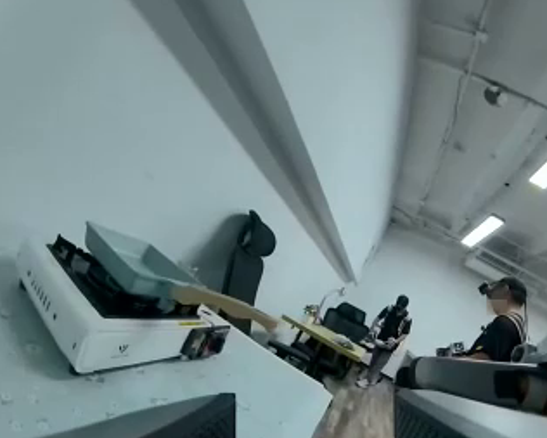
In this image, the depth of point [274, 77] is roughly 77 cm.
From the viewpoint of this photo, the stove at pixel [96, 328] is 25 cm away.
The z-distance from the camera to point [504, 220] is 262 cm.
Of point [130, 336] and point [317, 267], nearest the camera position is point [130, 336].
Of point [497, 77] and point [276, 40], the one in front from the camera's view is point [276, 40].
